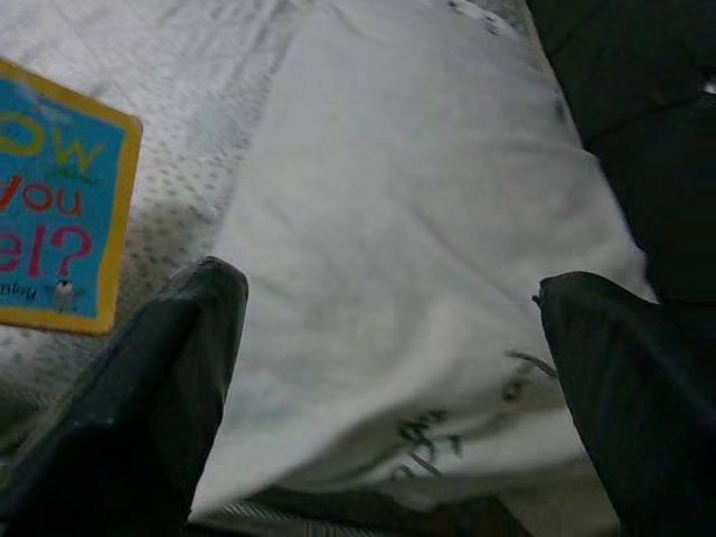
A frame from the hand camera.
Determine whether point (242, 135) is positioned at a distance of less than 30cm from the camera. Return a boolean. False
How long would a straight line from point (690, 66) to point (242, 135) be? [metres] 0.49m
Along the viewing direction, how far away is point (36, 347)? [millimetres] 336mm
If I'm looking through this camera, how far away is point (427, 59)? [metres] 0.39m
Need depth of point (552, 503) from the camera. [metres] 0.28m
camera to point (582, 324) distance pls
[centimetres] 9cm
